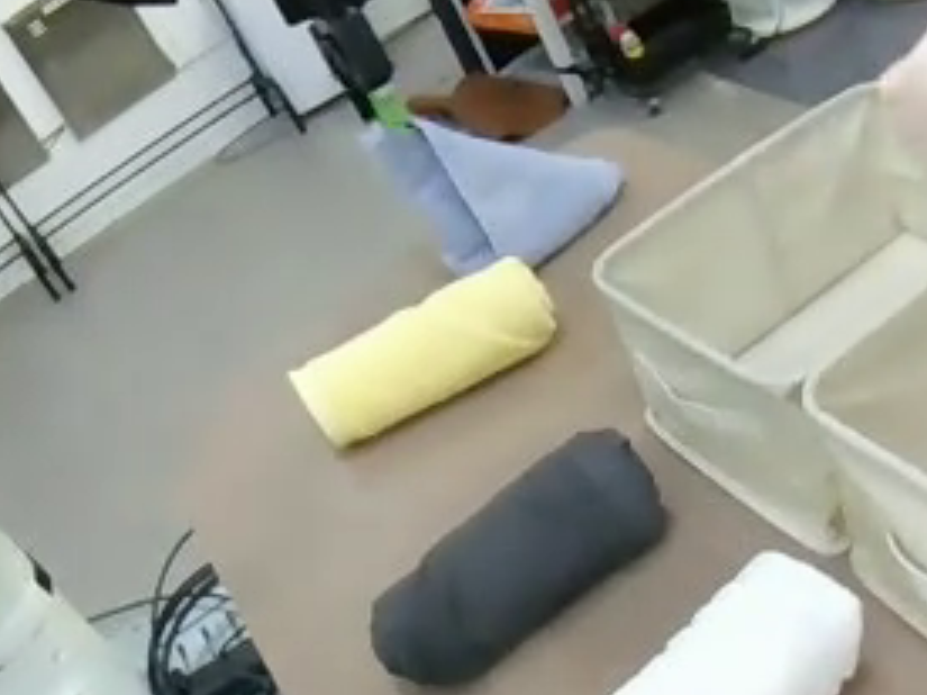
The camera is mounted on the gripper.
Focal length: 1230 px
**If y coordinates were measured upward from the bottom edge of the photo, which of the yellow roll @ (476, 328) or the dark grey roll @ (581, 514) would have the smaller y?**
the dark grey roll

**Measuring in pixels up from the bottom edge of the photo, is the yellow roll @ (476, 328) at a lesser height than the dark grey roll @ (581, 514)?**
no

